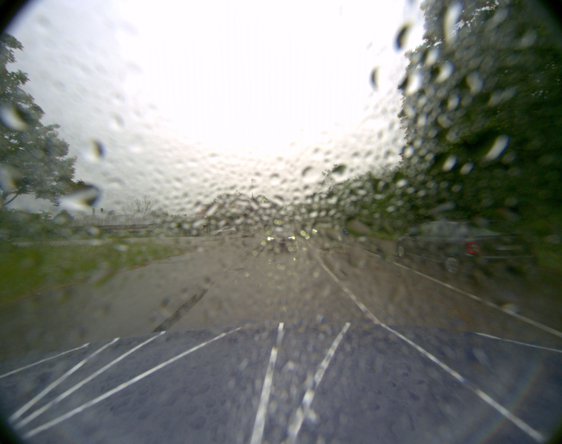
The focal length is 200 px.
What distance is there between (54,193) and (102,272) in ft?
32.7

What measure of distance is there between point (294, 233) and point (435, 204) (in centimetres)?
889

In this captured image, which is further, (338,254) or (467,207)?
(467,207)

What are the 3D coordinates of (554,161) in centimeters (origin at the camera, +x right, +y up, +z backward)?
(1270, 293, -919)

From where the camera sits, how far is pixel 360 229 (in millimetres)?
23553

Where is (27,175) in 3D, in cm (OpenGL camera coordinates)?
(-1348, 261, -1046)

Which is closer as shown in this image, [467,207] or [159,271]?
[159,271]

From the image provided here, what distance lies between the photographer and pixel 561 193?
9278 millimetres

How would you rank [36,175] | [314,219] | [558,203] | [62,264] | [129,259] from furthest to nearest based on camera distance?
[314,219] → [36,175] → [558,203] → [129,259] → [62,264]

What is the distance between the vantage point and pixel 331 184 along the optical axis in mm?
44747

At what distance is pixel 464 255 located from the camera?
183 inches

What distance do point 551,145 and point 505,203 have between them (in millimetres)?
5610

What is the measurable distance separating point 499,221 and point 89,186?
2599 cm

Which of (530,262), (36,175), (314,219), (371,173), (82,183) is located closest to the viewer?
(530,262)

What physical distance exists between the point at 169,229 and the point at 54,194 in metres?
21.7

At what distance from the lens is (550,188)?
10.4 metres

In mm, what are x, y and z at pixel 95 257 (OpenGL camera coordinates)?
(-7037, -1259, -7454)

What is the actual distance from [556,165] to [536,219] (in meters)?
4.64

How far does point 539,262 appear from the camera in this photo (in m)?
3.63

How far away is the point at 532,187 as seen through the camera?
9088 mm

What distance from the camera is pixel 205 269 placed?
7.30 metres

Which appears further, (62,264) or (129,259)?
(129,259)

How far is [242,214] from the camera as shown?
41.4 metres
